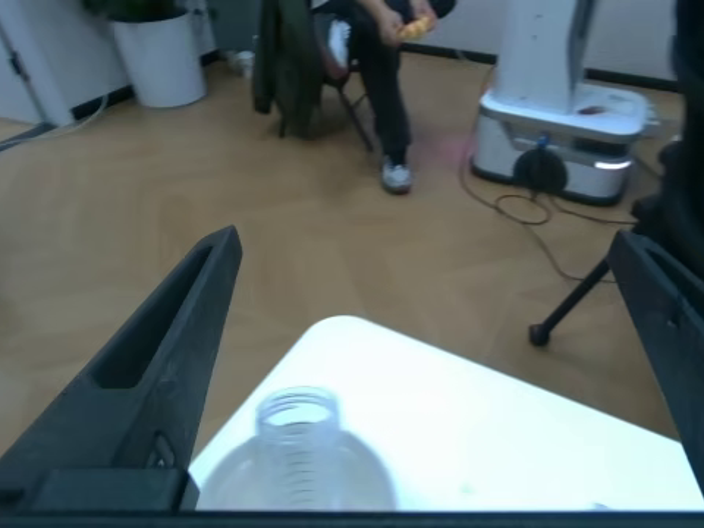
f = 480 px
How far away does the spot at (75, 308) sit from the point where this was shot in m? Roughly is fine.
=> 1.4 meters
The spot at (497, 182) or the spot at (473, 481), farther from camera?
=> the spot at (497, 182)
Estimate the true distance between the spot at (464, 335) and the spot at (75, 308). Use m. Roughly is fine.
=> 1.1 meters
From where the camera sits, does the spot at (75, 137) lie nearer than the spot at (464, 335)? Return a boolean.
=> false
From the camera, how far is the spot at (345, 484) in m? Roughly is fine.
=> 0.2 meters
Under 4 meters from the camera, the spot at (222, 184)? Return a boolean.
=> true
What is the true 3D distance from the spot at (497, 182) to the spot at (75, 137) in m? Roughly is fine.
=> 1.9 meters
